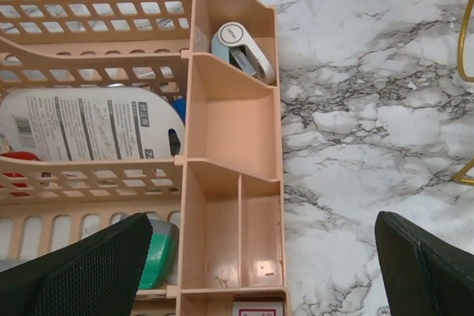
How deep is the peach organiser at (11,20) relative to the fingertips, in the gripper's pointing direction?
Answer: Roughly 9.5 in.
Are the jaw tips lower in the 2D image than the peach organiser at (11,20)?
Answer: Yes.
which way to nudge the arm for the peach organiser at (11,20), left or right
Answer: Left.
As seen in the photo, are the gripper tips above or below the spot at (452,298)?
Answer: Above.
